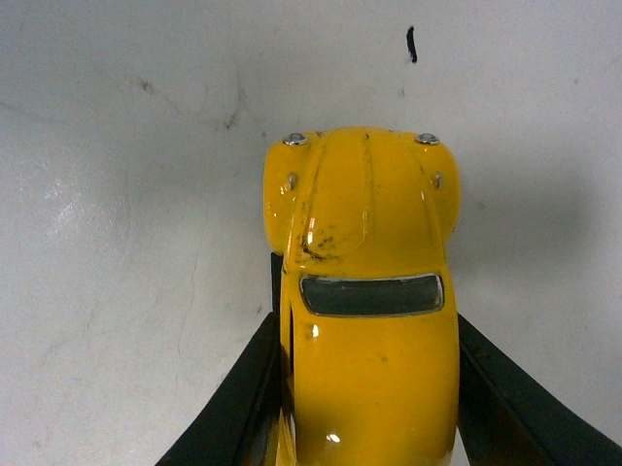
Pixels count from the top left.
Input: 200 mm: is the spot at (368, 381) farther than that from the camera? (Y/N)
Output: N.
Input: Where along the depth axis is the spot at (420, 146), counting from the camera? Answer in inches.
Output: Approximately 3.4 in.
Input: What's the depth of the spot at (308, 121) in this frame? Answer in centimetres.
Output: That's 10.6 cm.
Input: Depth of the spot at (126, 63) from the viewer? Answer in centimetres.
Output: The spot at (126, 63) sits about 10.1 cm away.
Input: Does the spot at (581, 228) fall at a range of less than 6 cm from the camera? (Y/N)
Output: N.
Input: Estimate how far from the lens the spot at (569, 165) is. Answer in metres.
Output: Roughly 0.115 m.
